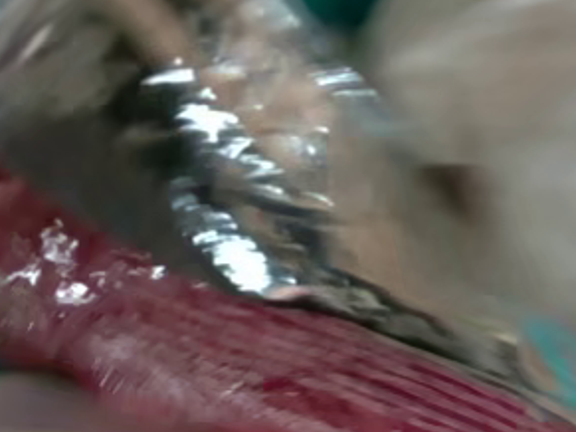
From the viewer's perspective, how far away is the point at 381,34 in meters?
0.071

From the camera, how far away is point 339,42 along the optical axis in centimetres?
7.4

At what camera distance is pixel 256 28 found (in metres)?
0.069

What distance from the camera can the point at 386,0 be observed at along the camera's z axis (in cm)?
7.1

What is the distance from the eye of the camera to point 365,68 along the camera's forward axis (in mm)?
72
